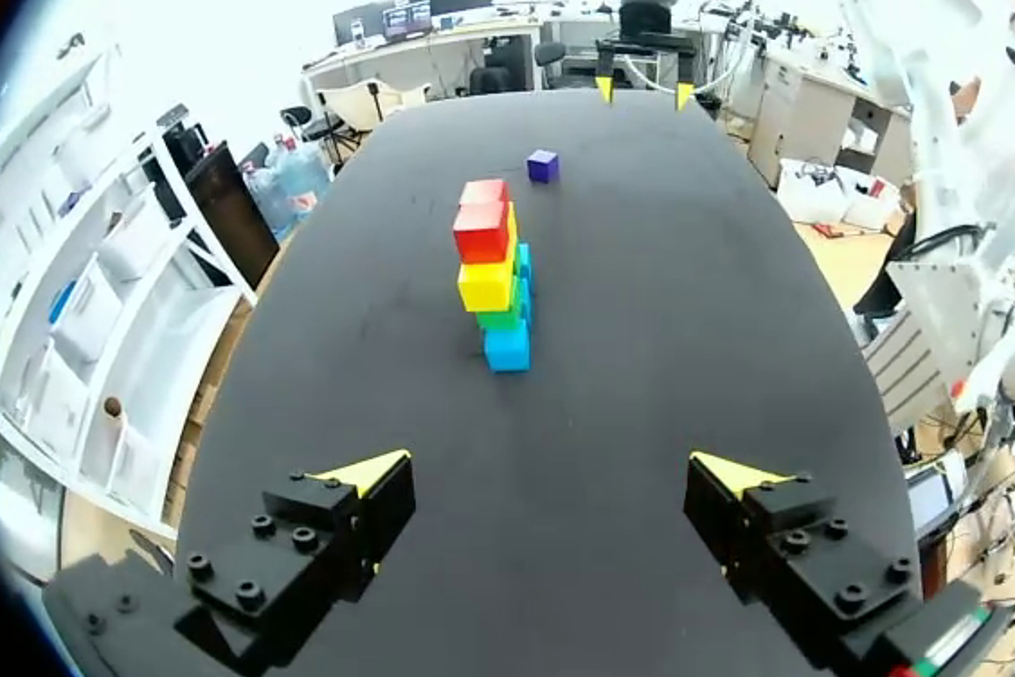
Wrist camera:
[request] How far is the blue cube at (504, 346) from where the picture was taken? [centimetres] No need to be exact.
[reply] 28
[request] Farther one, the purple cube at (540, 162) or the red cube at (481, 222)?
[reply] purple cube
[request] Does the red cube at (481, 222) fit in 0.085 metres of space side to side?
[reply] Yes.
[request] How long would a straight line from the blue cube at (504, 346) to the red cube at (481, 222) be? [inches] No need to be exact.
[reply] 4
